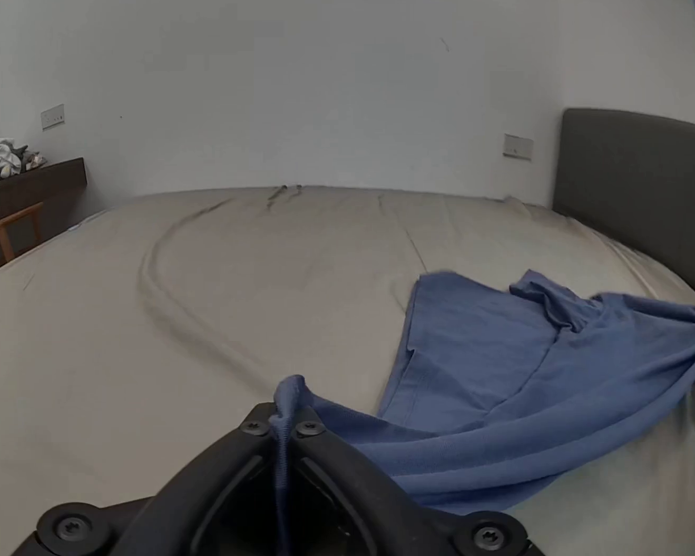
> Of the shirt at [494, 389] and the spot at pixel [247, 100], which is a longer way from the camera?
the spot at pixel [247, 100]
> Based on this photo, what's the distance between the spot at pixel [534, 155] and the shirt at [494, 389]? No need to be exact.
1355 millimetres
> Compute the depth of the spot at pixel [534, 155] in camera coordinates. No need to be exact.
1183 millimetres
